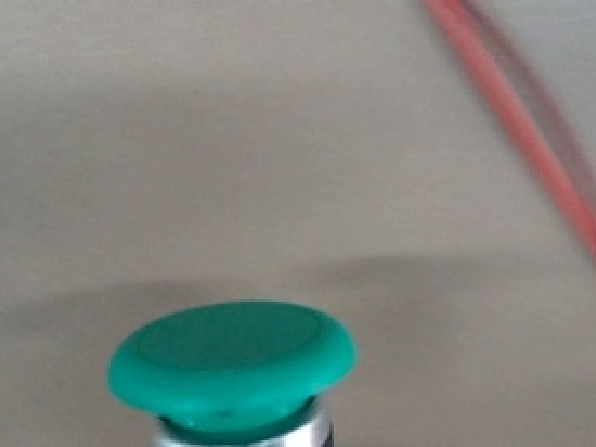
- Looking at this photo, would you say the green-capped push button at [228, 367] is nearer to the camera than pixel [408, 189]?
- Yes.
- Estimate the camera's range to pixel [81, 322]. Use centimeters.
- About 18.6cm.
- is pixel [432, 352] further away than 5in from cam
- Yes.
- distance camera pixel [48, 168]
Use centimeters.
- About 17.9cm.
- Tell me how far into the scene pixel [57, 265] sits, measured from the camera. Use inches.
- About 7.2in.
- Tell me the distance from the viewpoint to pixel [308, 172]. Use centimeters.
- About 17.9cm.
